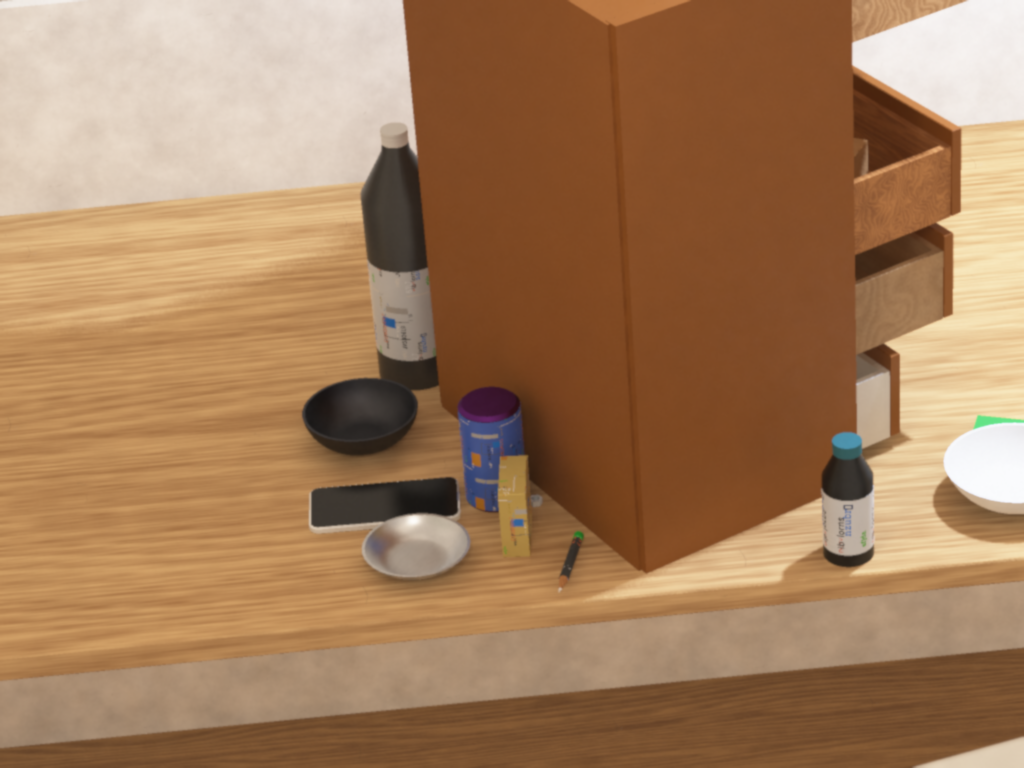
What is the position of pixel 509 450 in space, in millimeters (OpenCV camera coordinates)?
(-3, 70, 3358)

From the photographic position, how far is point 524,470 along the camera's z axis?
10.894 ft

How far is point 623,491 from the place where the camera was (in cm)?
326.0

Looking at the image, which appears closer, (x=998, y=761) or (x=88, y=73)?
(x=998, y=761)

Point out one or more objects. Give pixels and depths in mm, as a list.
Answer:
- bottle (399,264): 3524 mm

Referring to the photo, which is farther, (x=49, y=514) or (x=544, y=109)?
(x=49, y=514)

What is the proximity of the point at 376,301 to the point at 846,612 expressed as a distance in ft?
3.77

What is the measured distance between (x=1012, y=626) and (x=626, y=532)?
1.34m

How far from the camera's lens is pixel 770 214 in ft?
10.38

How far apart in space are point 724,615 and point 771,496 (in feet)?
3.67

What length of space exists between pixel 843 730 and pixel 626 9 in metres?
1.66

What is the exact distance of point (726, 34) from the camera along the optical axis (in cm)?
303.0

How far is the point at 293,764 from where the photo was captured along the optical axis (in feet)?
14.42

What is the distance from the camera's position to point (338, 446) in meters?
3.47

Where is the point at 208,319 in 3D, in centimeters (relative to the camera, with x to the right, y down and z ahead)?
(-35.8, -7.6, 377.5)

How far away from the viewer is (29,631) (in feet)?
10.75

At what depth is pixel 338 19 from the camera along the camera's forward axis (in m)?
3.91

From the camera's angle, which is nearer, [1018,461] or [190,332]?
[1018,461]
